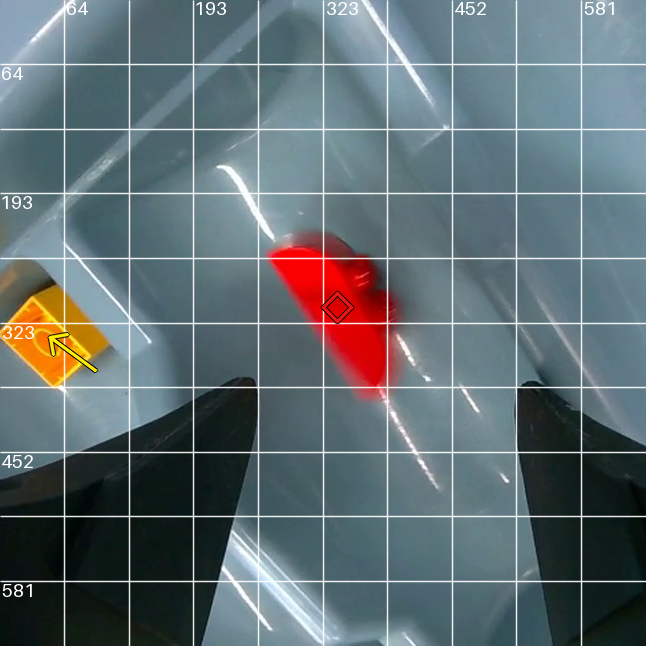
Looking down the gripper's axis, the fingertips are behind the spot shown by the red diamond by 0.04 metres.
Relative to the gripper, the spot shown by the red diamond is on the left.
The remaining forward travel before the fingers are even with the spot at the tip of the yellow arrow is 0.05 metres.
